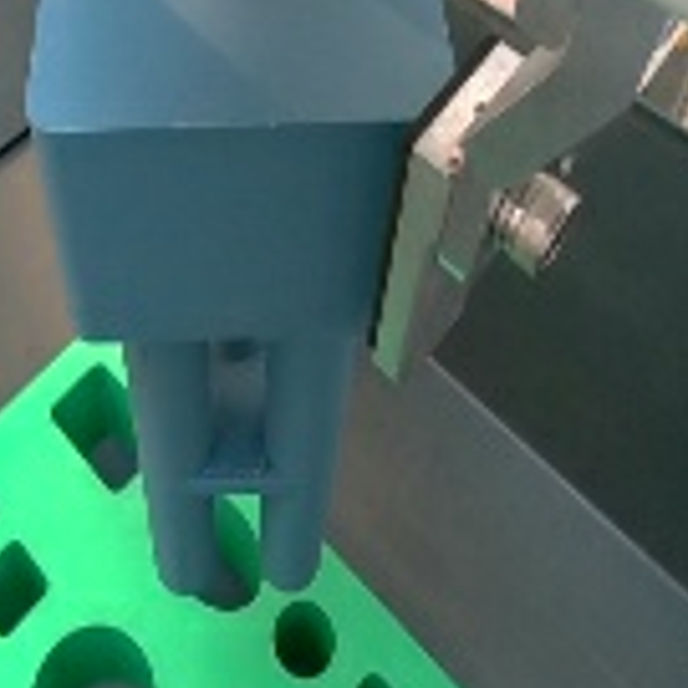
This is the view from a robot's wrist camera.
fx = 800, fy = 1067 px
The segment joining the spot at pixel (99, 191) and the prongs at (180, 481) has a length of 8 cm.
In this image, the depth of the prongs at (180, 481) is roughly 19 cm.
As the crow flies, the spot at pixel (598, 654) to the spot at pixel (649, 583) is 4 cm.
